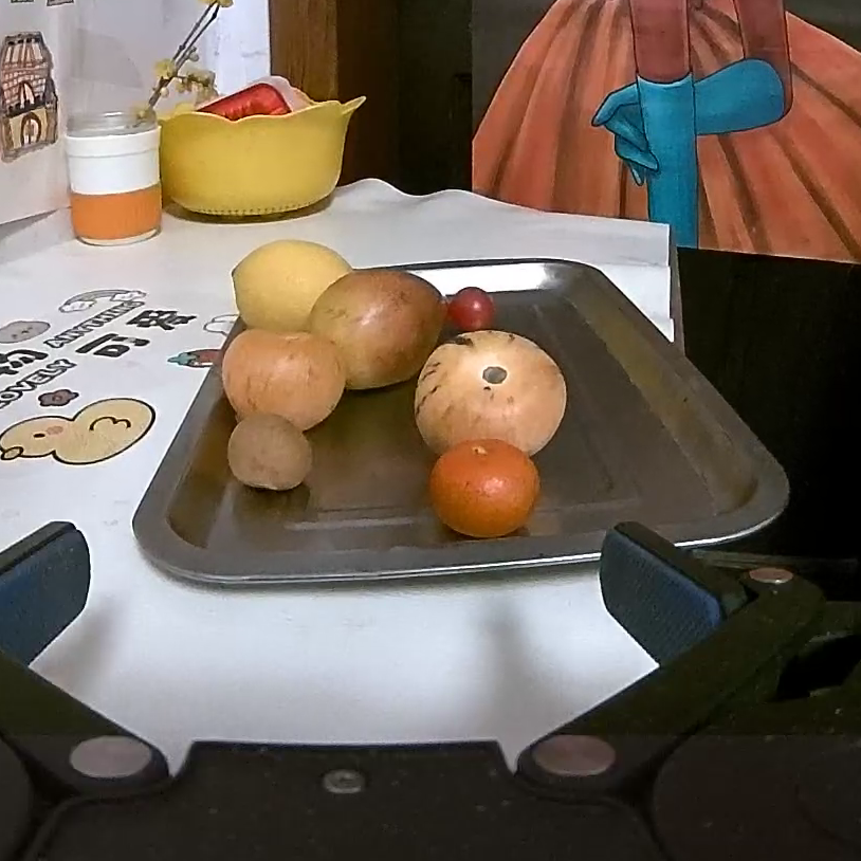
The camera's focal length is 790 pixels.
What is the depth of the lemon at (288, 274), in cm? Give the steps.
True size ≈ 5.2 cm
Opposite edges: (246, 325), (314, 243)
Size in the image = √((314 - 246)² + (325 - 243)²) = 107 px
Distance from the camera = focal length × true size / size in the image = 790 × 5.2 / 107 = 38.4 cm
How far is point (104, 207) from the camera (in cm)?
63.3
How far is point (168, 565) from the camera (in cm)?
21.6
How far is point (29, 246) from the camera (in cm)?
61.8
